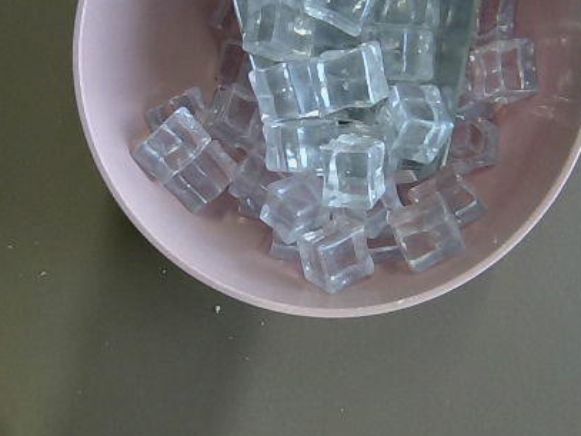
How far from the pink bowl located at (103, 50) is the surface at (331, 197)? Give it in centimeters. roughly 11 centimetres
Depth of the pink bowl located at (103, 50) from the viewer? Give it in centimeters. It's 27 centimetres away.
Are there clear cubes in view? Yes, a whole pile.
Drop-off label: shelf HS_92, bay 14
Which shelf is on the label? Shelf HS_92
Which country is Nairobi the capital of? Nairobi is the capital of Kenya.
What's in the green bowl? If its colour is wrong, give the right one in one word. Pink
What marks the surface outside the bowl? Small pale specks
